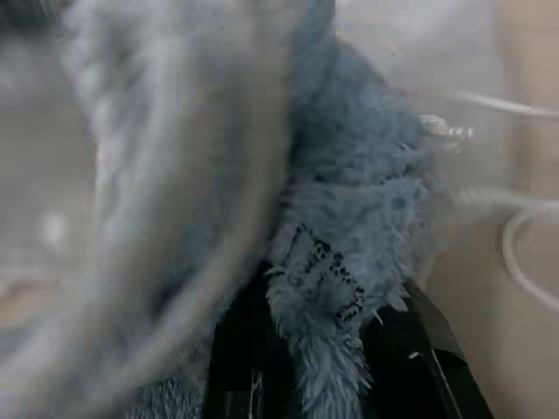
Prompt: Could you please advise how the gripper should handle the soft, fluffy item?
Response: Grip a fold gently and avoid snagging it

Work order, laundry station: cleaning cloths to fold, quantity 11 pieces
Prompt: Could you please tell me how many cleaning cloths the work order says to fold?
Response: 11 pieces

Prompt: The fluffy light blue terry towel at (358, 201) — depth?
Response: The camera is 0.066 meters from the fluffy light blue terry towel at (358, 201).

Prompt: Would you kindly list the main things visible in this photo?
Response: Fluffy blue-grey fabric, black gripper jaws, white cord

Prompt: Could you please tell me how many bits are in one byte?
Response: Eight bits

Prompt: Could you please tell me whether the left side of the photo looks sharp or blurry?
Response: Blurry

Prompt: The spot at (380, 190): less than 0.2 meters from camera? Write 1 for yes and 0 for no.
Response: 1

